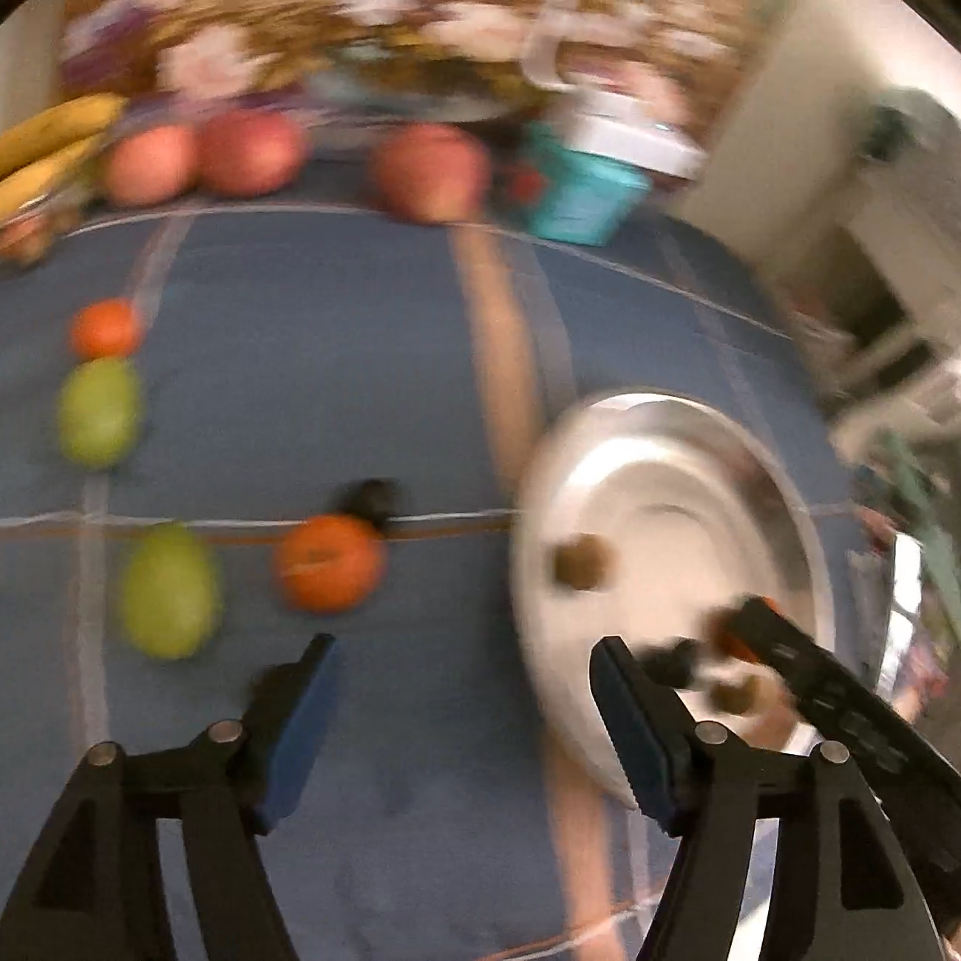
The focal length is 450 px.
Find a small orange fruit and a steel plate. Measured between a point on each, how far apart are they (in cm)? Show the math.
Small orange fruit: at (330, 562), depth ≈ 15.4 cm
Steel plate: at (699, 515), depth ≈ 25.6 cm
Gap in the image plane ≈ 19.5 cm
Depth gap = 25.6 - 15.4 = 10.2 cm
Straight-line distance = sqrt(gap in the image plane^2 + depth gap^2) = sqrt(19.5^2 + 10.2^2) = 22.0 cm
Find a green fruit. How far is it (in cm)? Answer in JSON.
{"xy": [169, 588], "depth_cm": 12.9}
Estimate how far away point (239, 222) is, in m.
0.223
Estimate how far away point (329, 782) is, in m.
0.149
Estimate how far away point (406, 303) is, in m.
0.234
